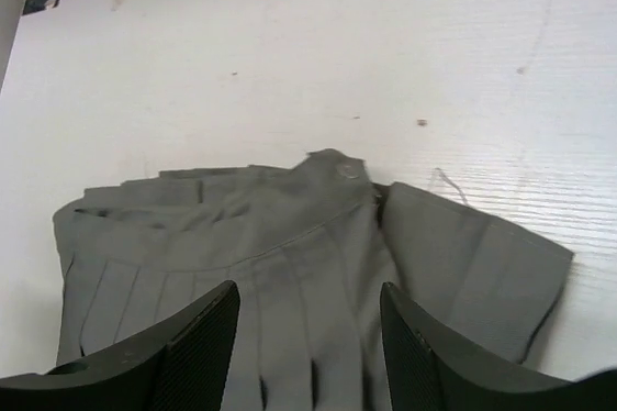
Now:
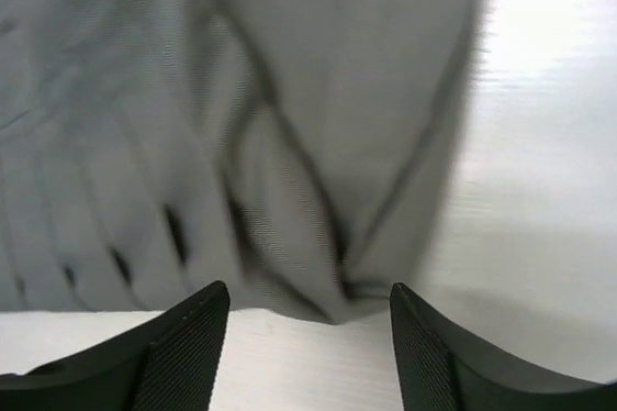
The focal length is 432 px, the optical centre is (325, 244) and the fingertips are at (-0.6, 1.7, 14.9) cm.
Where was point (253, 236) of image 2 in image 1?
[374, 404]
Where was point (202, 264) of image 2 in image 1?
[330, 410]
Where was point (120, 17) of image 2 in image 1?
[324, 236]
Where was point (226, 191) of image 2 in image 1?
[363, 366]
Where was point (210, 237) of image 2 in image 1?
[338, 392]
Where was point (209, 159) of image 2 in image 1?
[359, 339]
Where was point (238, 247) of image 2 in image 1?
[362, 409]
